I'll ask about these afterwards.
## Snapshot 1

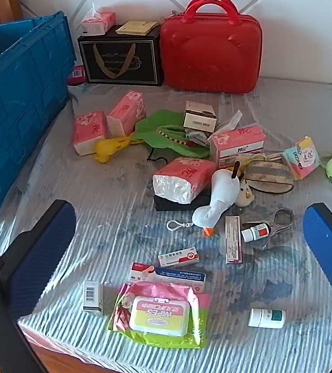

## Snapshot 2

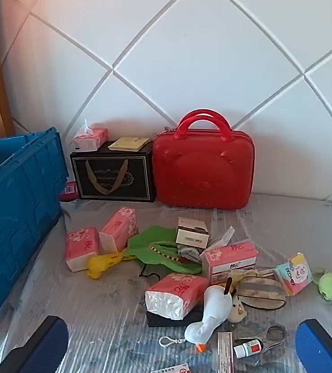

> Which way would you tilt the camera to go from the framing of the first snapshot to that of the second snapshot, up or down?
up
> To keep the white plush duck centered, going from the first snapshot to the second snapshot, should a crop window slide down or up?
down
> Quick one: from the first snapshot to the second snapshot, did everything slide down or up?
down
